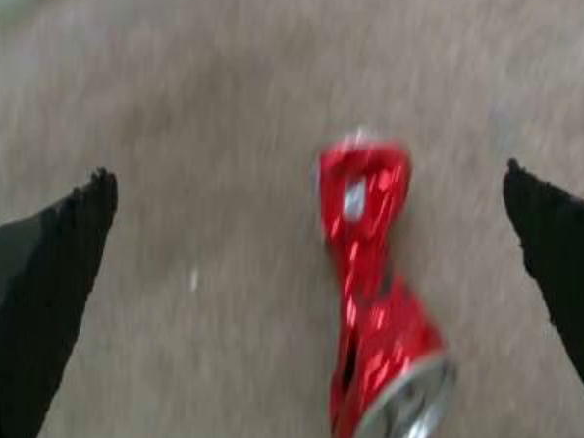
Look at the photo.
Prompt: Which of the two, the point at 78,167 or the point at 139,0, is further from the camera?
Response: the point at 139,0

Prompt: Say the depth of the point at 313,67. Use cm. Roughly is fine.
Response: 34 cm

Prompt: I want the one farther from the camera, the point at 268,236 or the point at 263,56.
Response: the point at 263,56

Prompt: Compute the depth of the point at 241,137 in camera coordinates. Use cm. Roughly is fine.
Response: 32 cm

